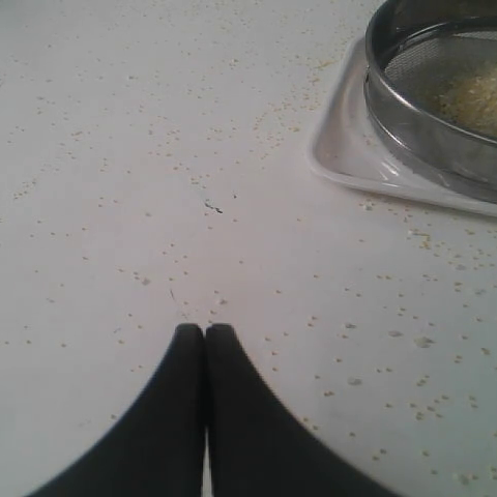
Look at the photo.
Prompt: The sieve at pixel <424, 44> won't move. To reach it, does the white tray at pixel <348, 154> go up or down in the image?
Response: Up.

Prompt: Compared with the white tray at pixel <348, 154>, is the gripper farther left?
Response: Yes.

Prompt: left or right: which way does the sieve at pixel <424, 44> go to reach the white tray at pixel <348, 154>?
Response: Left.

